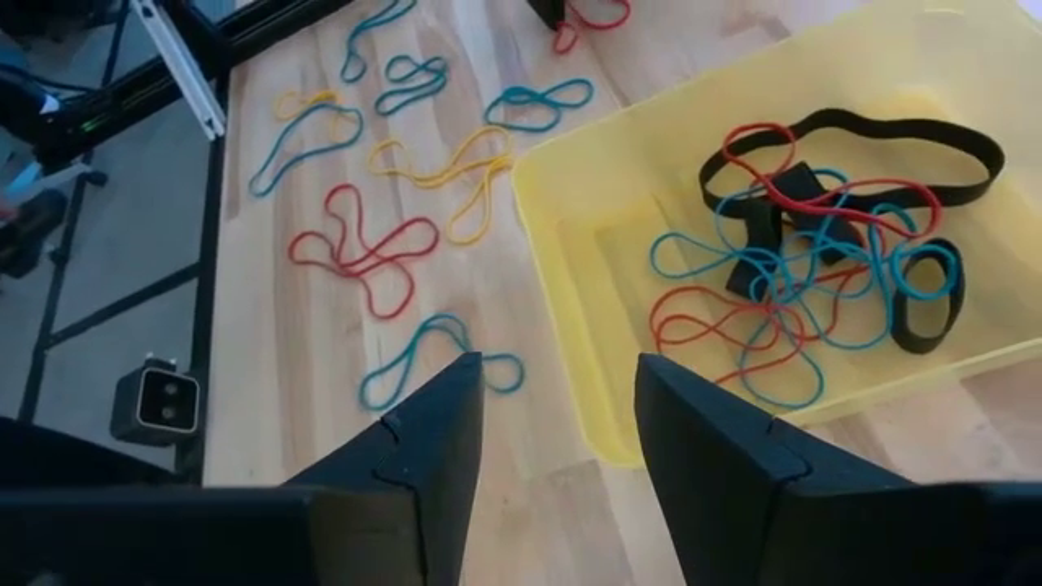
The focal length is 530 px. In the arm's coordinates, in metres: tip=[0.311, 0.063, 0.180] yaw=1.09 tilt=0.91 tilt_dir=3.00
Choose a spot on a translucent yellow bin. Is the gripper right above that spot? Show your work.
Translucent yellow bin: at (938, 57)
Going straight down, the gripper lands at: (691, 487)
Gap right in the image ≈ 0.168 m
Gap up in the image ≈ 0.216 m
Image right, in the arm's axes = (cos(yaw), sin(yaw)) = (cos(1.09), sin(1.09)) = (0.462, 0.887)
Image up, in the arm's axes = (-sin(yaw), cos(yaw)) = (-0.887, 0.462)
Move = gap right × image right + gap up × image up = 0.168 × (0.462, 0.887) + 0.216 × (-0.887, 0.462) = (-0.114, 0.249) m
Target = tip + move = (0.311, 0.063) + (-0.114, 0.249) = (0.197, 0.312) m
Length of the move = √((-0.114)² + 0.249²) = 0.274 m
Lined up (within 0.02 m)? 0.274 ≥ 0.02, so no
